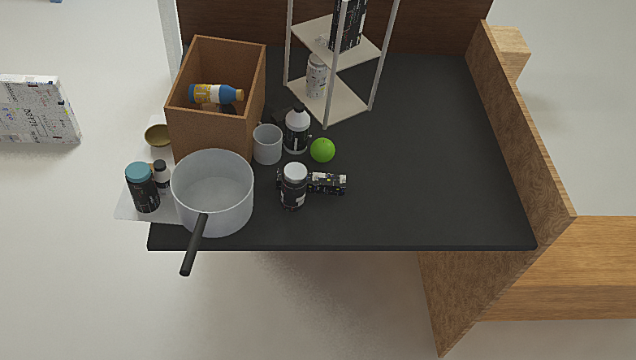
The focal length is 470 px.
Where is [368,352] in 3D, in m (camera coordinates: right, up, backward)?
(0.208, -0.714, -1.967)

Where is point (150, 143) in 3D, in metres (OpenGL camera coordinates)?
(-0.465, 0.101, -1.321)

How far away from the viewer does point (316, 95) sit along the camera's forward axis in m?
1.513

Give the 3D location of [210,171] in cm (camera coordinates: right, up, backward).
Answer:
(-28.9, 2.4, -127.9)

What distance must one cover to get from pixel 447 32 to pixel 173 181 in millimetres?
1104

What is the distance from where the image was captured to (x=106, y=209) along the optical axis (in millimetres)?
2259

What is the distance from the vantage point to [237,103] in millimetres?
1487

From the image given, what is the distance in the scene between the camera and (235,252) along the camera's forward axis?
218.9 cm

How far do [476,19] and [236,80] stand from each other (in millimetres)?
866

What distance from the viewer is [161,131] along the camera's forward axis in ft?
4.516

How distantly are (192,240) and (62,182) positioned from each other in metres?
1.624

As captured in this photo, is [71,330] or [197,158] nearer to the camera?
[197,158]

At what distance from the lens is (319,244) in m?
1.211

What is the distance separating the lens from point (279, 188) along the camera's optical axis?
1298mm

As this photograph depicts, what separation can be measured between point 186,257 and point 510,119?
1024 millimetres

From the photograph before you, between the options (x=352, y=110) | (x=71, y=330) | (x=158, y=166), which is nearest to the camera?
(x=158, y=166)

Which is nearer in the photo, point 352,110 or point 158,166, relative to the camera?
point 158,166

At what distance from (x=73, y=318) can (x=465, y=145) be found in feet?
5.441

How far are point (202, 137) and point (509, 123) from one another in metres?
0.908

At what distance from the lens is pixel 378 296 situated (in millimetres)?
2127

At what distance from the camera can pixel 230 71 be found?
1.410m

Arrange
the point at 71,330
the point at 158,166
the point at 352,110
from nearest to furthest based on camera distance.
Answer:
the point at 158,166 → the point at 352,110 → the point at 71,330

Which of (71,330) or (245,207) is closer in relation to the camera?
(245,207)
